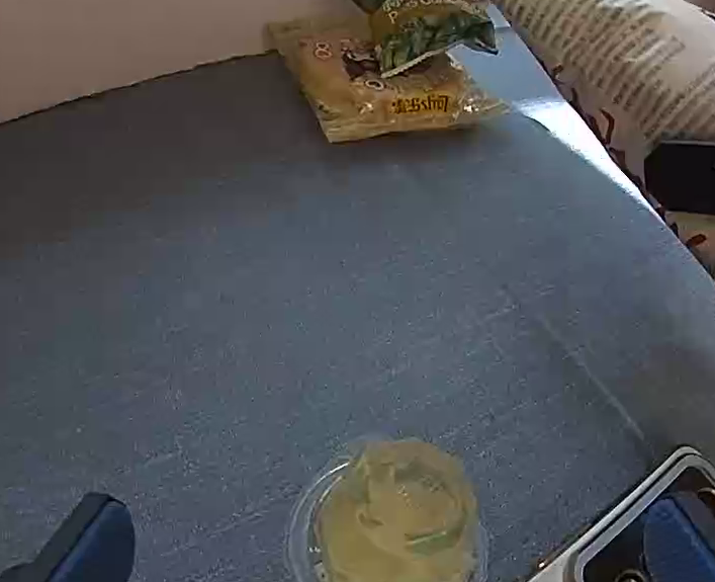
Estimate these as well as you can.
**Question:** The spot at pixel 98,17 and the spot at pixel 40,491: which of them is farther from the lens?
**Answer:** The spot at pixel 98,17 is further.

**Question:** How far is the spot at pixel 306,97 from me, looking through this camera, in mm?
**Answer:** About 247 mm from the camera.

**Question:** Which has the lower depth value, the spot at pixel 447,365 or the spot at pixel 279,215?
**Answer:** I'd say the spot at pixel 447,365.

